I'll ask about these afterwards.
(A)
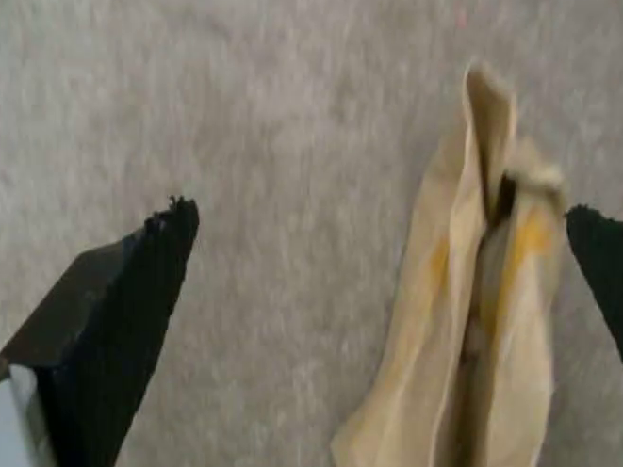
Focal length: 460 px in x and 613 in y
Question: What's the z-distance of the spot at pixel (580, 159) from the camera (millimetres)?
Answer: About 257 millimeters.

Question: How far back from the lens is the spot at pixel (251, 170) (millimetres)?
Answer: About 297 millimeters.

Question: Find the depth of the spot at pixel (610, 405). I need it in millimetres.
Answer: About 216 millimeters.

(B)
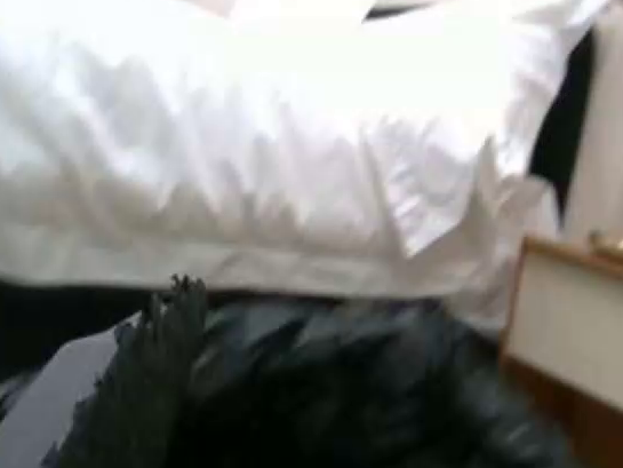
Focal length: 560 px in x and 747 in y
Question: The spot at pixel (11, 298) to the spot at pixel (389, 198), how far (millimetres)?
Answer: About 458 millimeters.

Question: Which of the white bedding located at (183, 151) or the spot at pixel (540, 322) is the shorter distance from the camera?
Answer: The white bedding located at (183, 151).

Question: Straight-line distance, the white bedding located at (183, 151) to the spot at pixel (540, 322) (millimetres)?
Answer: About 621 millimeters.

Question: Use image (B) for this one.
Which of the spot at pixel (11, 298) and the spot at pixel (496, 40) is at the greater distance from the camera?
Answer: The spot at pixel (496, 40).

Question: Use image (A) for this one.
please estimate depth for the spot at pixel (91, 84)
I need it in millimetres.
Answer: About 344 millimeters.

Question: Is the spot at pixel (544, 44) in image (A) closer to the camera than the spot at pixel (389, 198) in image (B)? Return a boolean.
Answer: True

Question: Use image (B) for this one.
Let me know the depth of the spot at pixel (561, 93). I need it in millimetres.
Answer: About 1210 millimeters.

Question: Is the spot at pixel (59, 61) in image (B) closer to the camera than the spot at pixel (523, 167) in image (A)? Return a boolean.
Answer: False

